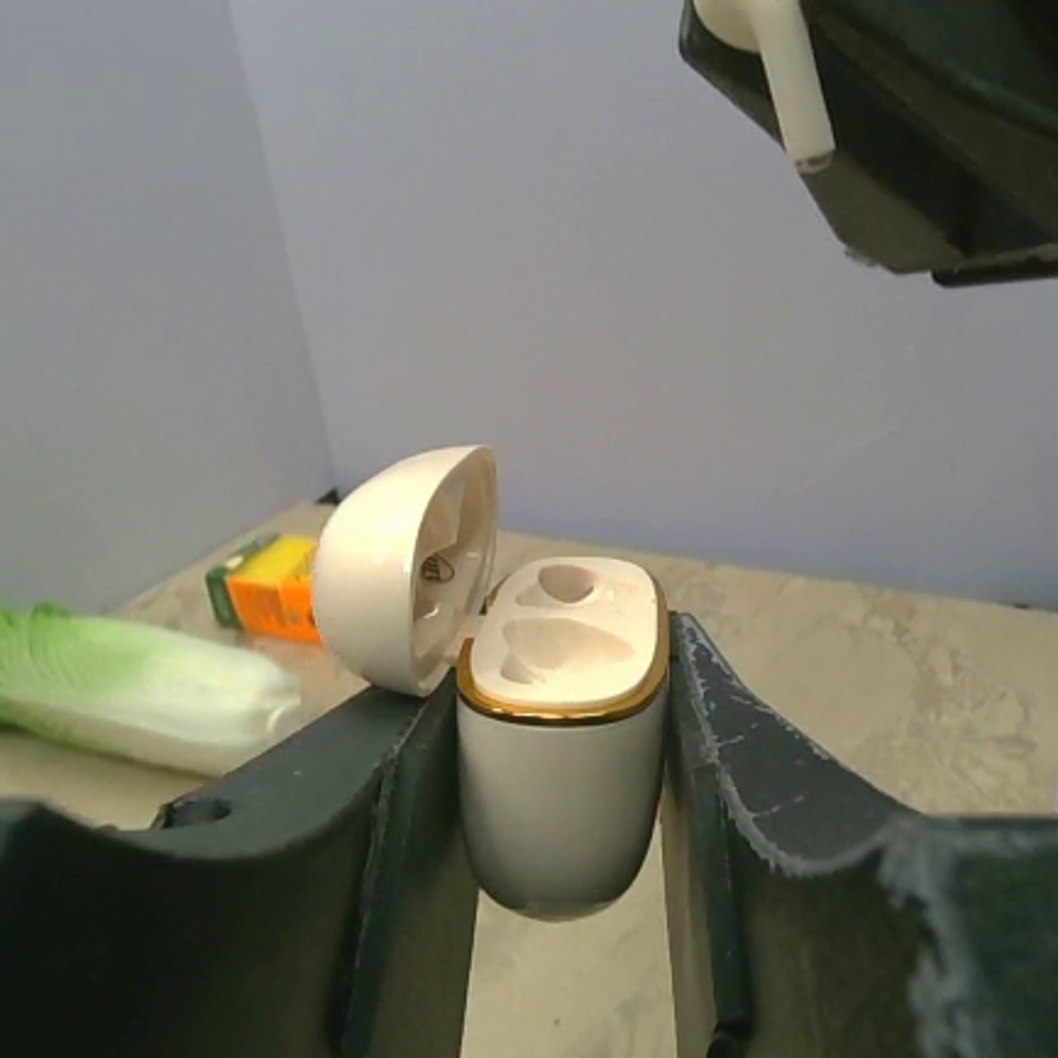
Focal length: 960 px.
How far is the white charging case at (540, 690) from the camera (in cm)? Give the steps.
Actual size: about 5.5 cm
Opposite edges: (396, 466), (644, 852)
Size in pixels = sqrt((644 - 396)^2 + (852 - 466)^2) = 459 px
Distance from the camera = focal length * actual size / size in pixels = 960 * 5.5 / 459 = 11.5 cm
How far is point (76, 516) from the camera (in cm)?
73.0
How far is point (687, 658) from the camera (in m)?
0.121
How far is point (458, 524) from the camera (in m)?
0.123
